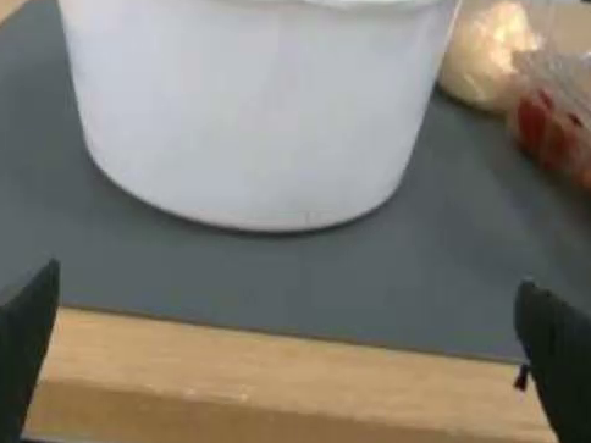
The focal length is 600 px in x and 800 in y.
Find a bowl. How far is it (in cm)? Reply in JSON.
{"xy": [253, 64], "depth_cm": 23.9}
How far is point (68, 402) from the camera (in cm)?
22.5
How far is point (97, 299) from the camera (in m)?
0.248
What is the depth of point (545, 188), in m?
0.352
